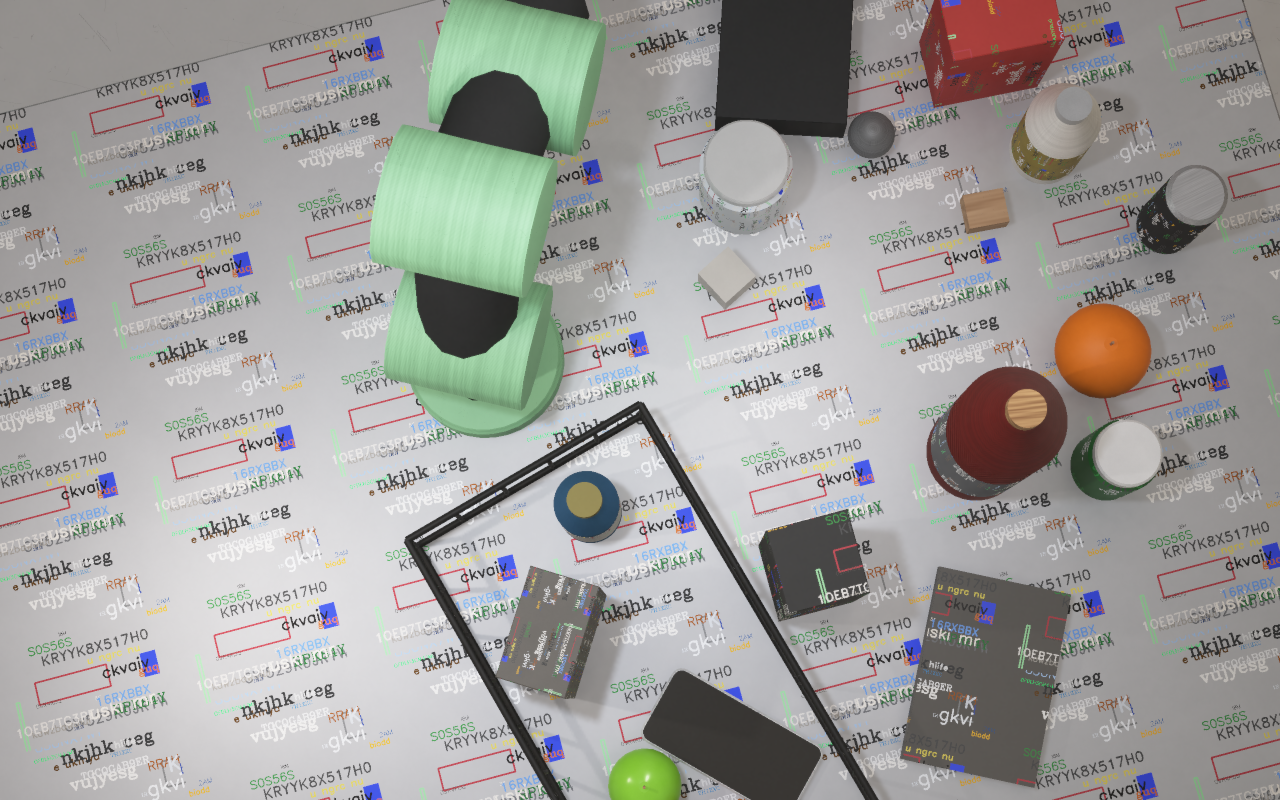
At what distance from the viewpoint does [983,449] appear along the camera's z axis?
1.757m

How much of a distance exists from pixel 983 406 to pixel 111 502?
80.0cm

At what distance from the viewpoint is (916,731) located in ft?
6.429

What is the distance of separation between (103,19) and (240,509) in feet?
3.517

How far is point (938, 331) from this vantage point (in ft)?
6.632

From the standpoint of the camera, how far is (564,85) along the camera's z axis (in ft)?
5.565

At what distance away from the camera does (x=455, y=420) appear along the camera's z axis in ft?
6.511

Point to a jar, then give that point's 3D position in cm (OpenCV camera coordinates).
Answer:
(744,177), at (9.0, -19.2, 192.0)

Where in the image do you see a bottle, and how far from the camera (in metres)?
[588,506], 1.880 metres

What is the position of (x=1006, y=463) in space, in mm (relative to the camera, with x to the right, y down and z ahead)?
(289, 50, 1757)

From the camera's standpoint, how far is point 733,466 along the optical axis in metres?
2.009

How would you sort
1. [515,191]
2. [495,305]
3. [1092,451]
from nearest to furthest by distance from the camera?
[515,191] < [495,305] < [1092,451]

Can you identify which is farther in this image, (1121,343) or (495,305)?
(1121,343)

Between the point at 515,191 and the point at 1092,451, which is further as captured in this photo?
the point at 1092,451

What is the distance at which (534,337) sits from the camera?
181.9cm

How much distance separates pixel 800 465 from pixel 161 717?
61.6 cm

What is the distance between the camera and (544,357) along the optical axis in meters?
1.990

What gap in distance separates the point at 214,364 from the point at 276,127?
0.227m

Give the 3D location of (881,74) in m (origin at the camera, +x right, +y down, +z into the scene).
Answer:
(0.223, -0.300, 2.054)
